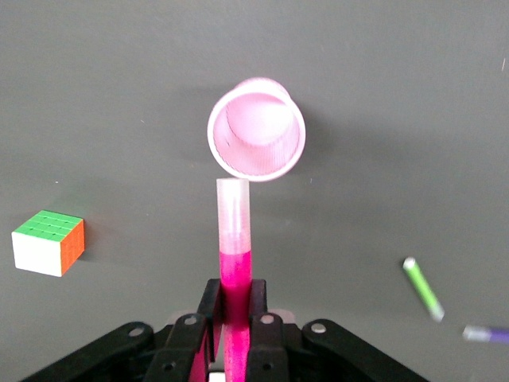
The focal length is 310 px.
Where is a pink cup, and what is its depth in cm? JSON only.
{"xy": [255, 130], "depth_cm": 37.9}
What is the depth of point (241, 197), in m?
0.14
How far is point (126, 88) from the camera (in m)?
0.36
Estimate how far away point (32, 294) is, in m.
0.52
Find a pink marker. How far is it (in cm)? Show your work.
Location: (232, 190)
Opposite edges: (221, 280), (251, 279)
Span in pixels = sqrt((251 - 221)**2 + (280 - 279)**2) = 30 px
Real span ~ 1.4 cm
Depth = focal length * real span / span in pixels = 310 * 1.4 / 30 = 14.5 cm
